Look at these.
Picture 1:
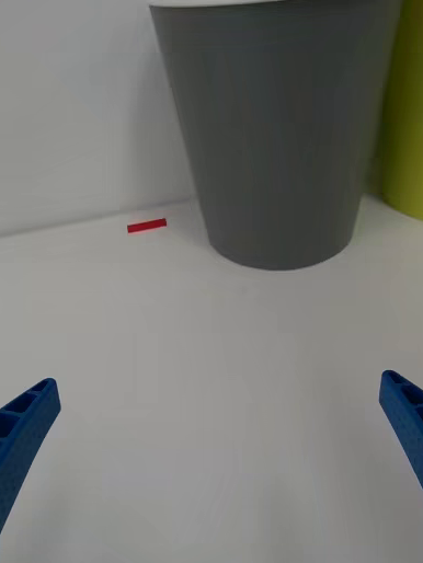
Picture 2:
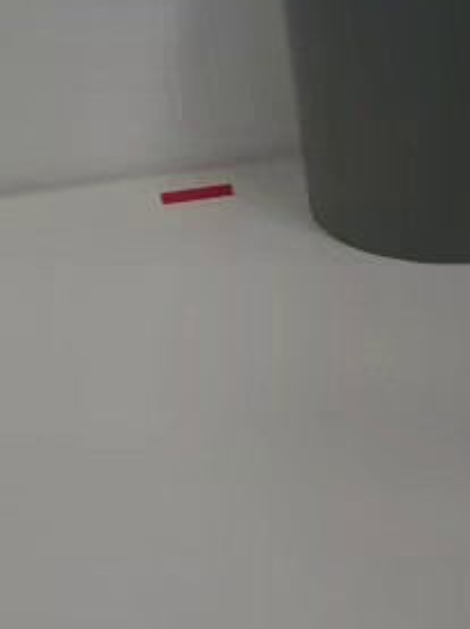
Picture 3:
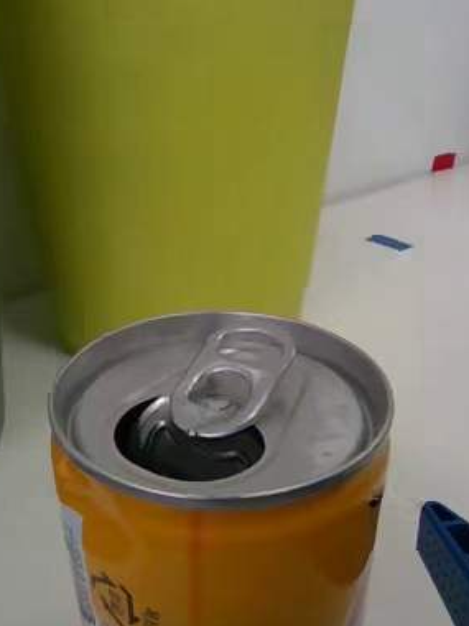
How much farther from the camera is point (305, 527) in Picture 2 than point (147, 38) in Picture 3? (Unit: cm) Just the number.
4.6
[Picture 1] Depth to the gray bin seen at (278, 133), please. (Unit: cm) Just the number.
31.5
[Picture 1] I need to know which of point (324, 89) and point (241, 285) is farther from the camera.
point (241, 285)
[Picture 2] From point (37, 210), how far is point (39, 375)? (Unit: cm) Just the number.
19.8
